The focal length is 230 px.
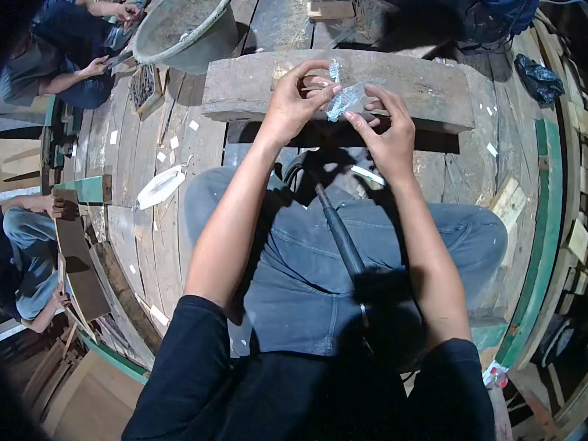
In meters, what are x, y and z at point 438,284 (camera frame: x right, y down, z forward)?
(0.200, 0.091, 0.258)

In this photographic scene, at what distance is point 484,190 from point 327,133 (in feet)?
1.545

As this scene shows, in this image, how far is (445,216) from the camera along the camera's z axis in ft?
1.071

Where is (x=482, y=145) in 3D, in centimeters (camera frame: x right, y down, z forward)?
(52.4, -21.3, 44.0)

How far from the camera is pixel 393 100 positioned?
256 millimetres

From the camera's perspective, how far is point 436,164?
471 millimetres

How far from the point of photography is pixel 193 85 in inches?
20.87

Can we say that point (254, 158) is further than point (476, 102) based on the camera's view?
No

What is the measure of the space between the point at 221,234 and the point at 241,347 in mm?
240

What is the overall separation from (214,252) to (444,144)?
0.567 meters

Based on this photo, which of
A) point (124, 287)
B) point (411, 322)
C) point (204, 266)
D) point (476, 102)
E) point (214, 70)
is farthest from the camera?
point (124, 287)

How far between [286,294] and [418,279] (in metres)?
0.205

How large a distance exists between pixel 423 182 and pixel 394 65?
0.293 m

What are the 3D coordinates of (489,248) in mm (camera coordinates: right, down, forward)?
(318, 48, 263)

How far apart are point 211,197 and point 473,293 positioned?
0.467 m

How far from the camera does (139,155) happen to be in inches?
23.44

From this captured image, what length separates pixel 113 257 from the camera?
690 mm

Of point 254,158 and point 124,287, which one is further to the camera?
point 124,287

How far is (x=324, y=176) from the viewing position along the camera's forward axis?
0.515m

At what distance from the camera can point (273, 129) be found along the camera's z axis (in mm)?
266

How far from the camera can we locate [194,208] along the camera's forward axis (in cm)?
32.8

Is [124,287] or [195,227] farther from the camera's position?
[124,287]

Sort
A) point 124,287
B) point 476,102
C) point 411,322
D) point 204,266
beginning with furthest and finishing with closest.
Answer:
point 124,287 → point 476,102 → point 411,322 → point 204,266
